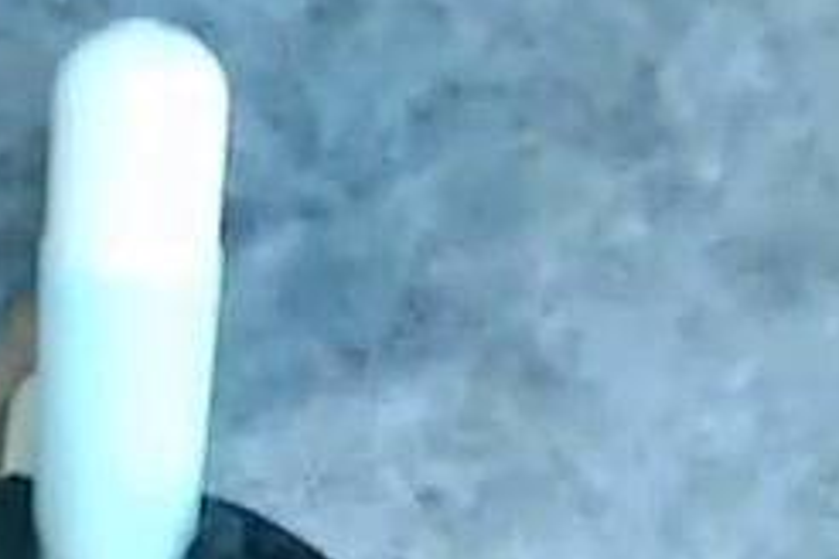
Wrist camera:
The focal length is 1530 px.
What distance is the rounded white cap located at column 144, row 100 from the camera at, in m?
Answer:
That's 0.104m.
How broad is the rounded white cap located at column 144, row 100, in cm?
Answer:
I'd say 1.2cm.
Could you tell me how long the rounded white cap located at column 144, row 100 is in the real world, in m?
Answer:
About 0.017m, I think.
